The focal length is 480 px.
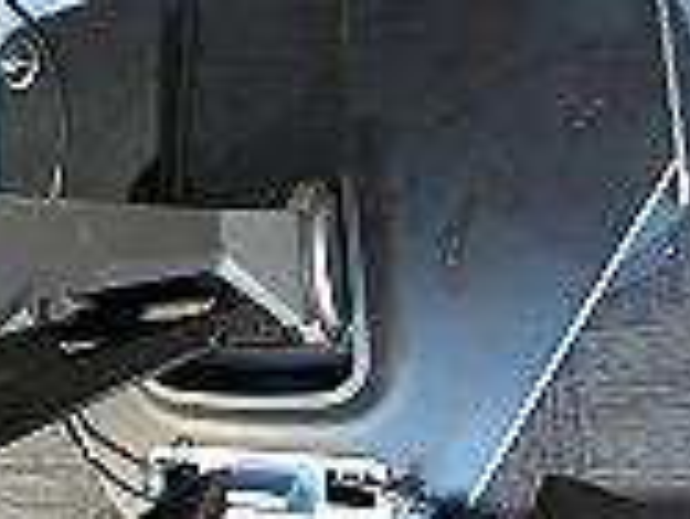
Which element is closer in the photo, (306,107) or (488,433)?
(488,433)

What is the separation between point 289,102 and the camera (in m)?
0.457

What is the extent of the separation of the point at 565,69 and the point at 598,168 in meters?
0.078

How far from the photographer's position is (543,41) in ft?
1.239

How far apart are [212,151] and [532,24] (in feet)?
0.972

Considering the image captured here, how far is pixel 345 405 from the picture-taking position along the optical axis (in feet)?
1.287

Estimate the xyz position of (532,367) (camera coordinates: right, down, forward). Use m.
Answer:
(0.136, 0.079, 0.365)

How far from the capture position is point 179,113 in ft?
1.574

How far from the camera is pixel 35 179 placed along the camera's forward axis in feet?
1.613

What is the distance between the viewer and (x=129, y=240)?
0.177m

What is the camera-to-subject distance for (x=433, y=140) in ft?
1.287

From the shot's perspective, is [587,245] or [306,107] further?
[306,107]

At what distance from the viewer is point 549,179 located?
1.216 feet

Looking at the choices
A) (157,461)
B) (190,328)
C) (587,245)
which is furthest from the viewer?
(157,461)

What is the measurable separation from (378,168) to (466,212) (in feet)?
0.259

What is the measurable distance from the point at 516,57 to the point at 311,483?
0.375 metres

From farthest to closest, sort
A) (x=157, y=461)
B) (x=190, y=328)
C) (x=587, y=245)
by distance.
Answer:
1. (x=157, y=461)
2. (x=587, y=245)
3. (x=190, y=328)

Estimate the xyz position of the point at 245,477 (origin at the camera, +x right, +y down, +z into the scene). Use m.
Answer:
(-0.087, 0.190, 0.411)

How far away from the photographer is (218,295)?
270mm

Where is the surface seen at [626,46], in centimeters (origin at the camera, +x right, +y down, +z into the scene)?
(20.0, -15.2, 36.4)

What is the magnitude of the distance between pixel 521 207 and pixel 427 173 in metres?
0.074

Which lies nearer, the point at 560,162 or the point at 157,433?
the point at 560,162

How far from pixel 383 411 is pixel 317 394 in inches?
2.16
